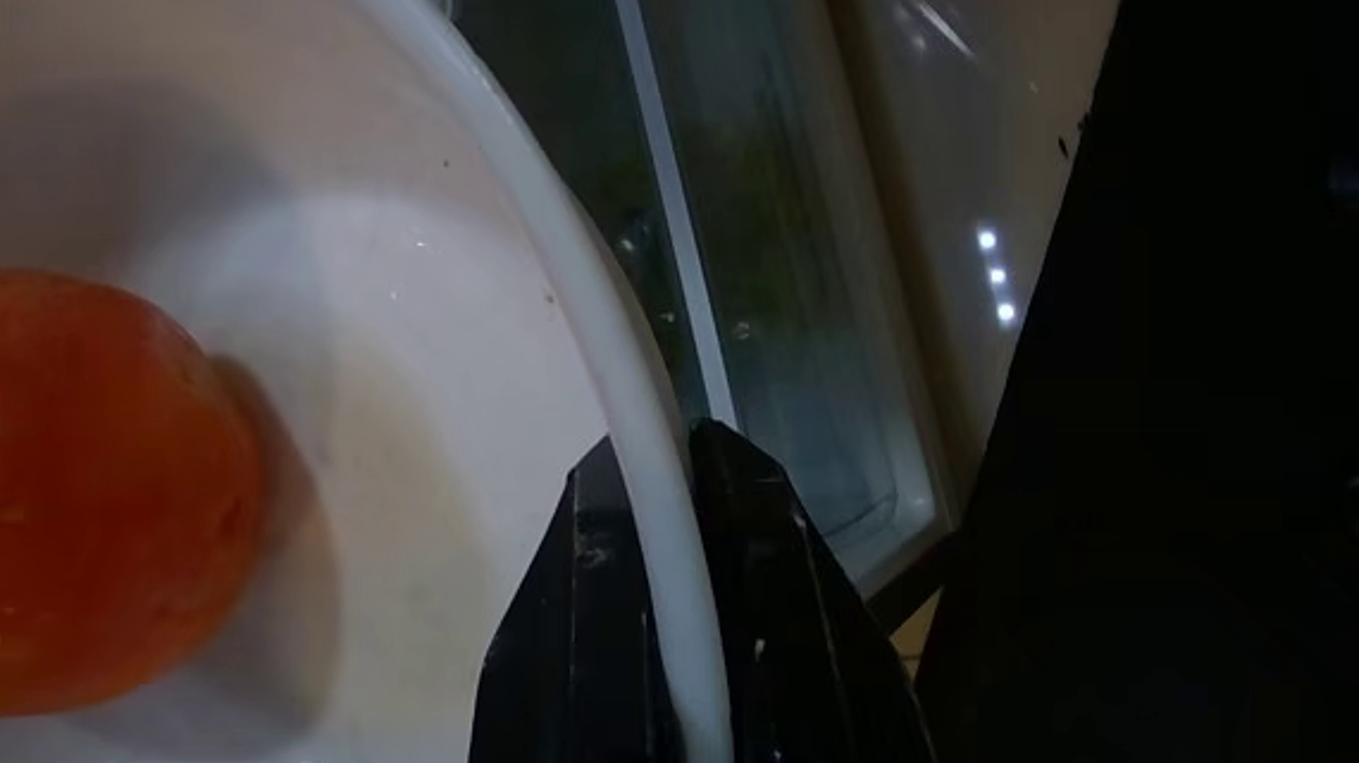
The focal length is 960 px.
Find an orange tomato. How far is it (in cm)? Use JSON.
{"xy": [36, 487], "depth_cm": 11.5}
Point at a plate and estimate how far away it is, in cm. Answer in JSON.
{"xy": [313, 246], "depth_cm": 13.7}
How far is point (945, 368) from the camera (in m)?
0.743
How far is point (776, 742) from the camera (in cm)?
6.2
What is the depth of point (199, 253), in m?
0.149
